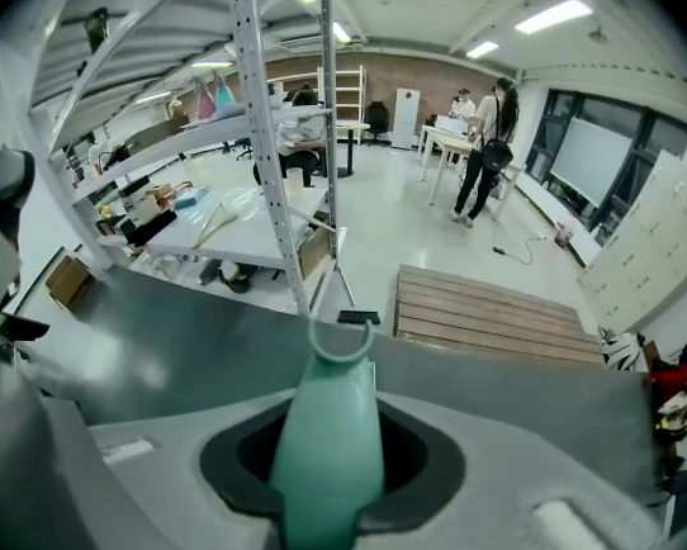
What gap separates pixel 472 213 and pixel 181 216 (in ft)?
8.65

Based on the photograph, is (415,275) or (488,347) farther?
(415,275)

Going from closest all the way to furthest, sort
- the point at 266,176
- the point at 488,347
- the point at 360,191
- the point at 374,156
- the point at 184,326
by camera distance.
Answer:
the point at 266,176 → the point at 184,326 → the point at 488,347 → the point at 360,191 → the point at 374,156

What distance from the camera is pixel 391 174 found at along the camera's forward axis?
301.1 centimetres

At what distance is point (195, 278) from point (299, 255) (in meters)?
0.80

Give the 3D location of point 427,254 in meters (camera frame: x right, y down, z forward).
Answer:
(0.744, -0.193, 1.632)

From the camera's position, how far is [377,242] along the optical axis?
1.72 meters

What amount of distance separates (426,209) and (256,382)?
2402 mm

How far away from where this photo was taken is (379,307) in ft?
4.08

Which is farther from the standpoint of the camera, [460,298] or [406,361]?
[460,298]

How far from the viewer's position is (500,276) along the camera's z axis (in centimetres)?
146.7

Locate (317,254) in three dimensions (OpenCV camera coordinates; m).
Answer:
(-0.161, -0.131, 1.184)

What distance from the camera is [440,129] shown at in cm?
298.6

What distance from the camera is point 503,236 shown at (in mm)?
1941

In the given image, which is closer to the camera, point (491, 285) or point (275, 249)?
point (275, 249)

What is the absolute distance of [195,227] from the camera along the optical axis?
0.79 meters

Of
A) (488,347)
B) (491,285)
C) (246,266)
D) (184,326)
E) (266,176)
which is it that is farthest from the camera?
(491,285)

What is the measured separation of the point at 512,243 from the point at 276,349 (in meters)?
2.62

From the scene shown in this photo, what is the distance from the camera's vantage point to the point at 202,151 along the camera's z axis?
4.74 meters

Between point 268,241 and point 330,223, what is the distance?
51.0cm

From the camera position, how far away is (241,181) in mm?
2648

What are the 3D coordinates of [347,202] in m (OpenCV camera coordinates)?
(0.056, -0.874, 2.248)

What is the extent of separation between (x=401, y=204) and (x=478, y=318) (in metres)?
1.68
